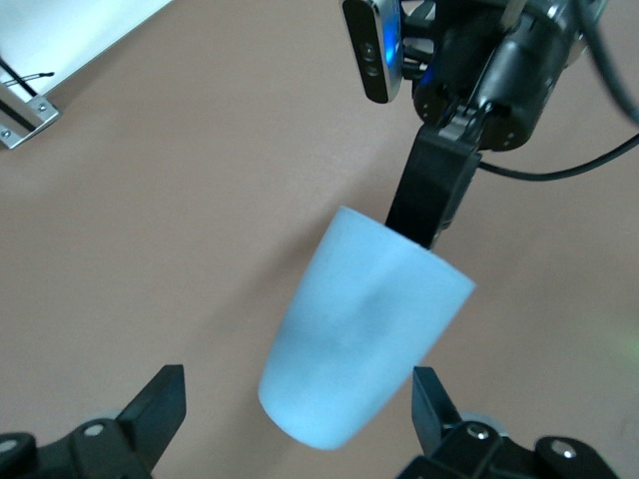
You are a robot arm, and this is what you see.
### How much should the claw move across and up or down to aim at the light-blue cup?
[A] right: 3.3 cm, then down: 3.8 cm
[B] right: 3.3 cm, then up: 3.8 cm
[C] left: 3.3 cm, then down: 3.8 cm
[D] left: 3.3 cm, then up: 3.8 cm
[B] right: 3.3 cm, then up: 3.8 cm

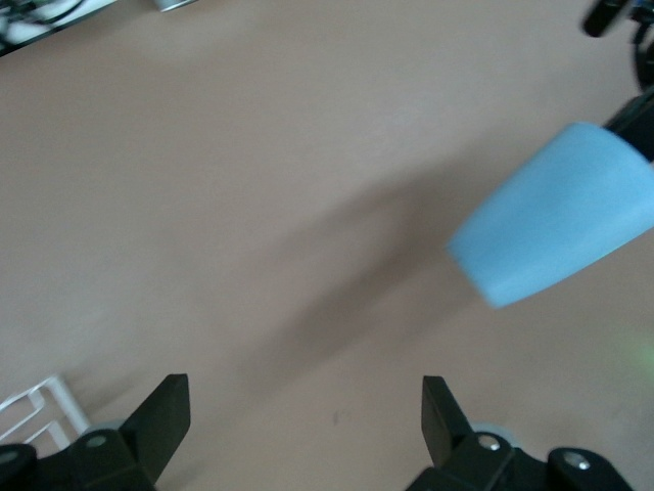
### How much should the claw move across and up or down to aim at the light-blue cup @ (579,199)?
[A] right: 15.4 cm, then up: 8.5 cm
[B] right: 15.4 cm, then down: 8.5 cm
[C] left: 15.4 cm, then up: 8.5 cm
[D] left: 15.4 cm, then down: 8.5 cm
[A] right: 15.4 cm, then up: 8.5 cm

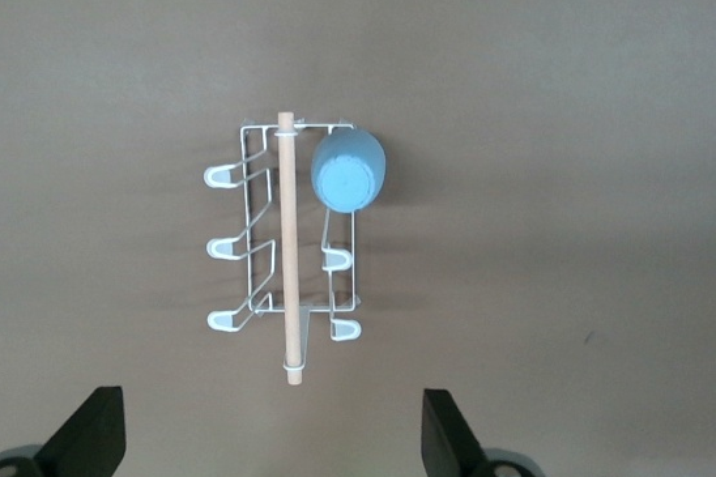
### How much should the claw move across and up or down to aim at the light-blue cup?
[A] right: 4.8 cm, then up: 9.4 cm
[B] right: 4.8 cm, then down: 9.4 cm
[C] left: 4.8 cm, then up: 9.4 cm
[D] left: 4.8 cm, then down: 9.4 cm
[A] right: 4.8 cm, then up: 9.4 cm

